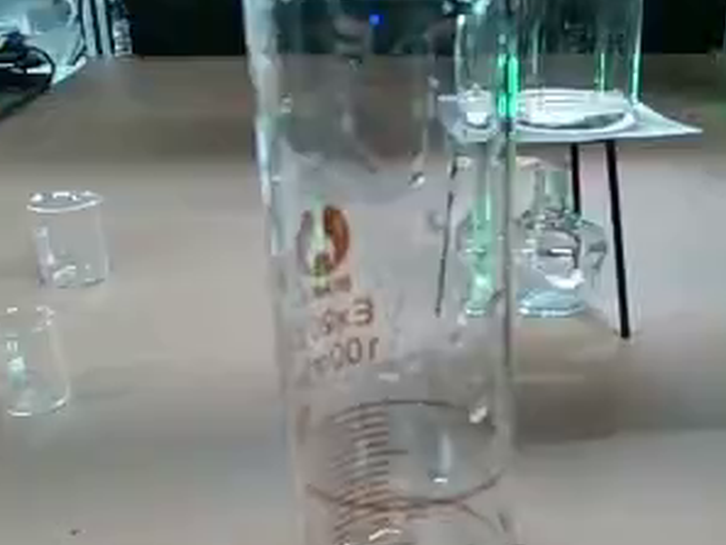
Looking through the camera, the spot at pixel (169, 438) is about 493 mm away.
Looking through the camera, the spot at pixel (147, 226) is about 826 mm away.
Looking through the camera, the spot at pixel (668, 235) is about 767 mm away.
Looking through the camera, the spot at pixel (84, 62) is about 1701 mm away.
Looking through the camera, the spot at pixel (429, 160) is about 112 mm away.
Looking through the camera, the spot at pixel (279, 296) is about 124 mm away.
